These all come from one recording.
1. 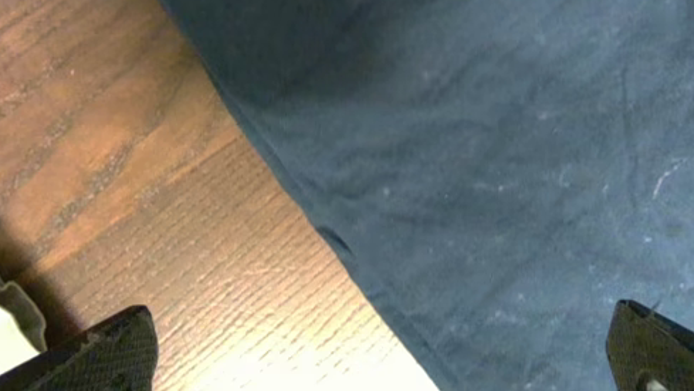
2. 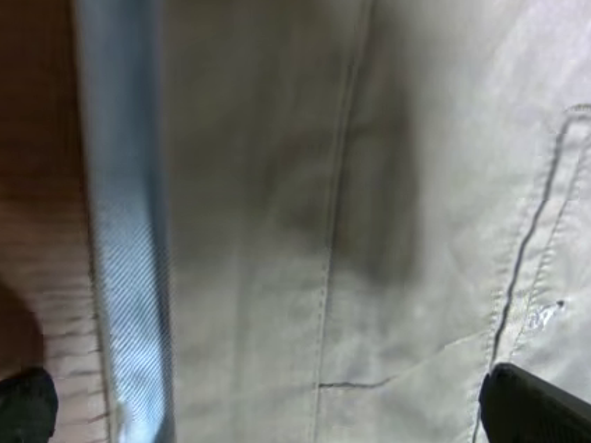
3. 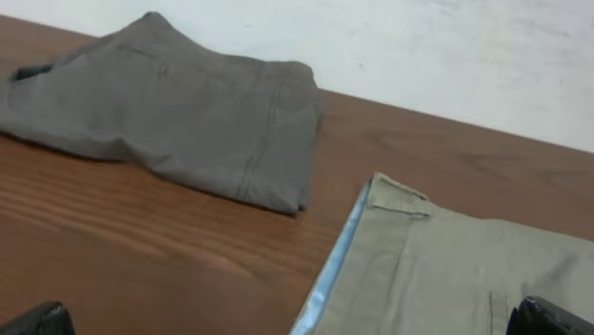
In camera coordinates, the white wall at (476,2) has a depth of 520 mm.
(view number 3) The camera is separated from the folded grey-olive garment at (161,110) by 411 mm.
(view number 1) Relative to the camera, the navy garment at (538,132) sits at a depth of 205 mm.
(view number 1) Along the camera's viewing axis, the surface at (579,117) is 206 mm out.
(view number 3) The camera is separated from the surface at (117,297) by 285 mm.
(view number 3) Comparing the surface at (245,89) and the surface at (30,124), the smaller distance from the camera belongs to the surface at (30,124).
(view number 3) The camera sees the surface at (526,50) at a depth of 544 mm.
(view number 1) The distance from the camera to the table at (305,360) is 210 mm.
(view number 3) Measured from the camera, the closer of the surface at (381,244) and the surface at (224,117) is the surface at (381,244).
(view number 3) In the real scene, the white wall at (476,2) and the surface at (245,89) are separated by 281 mm, point to point.
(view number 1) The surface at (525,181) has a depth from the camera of 207 mm.
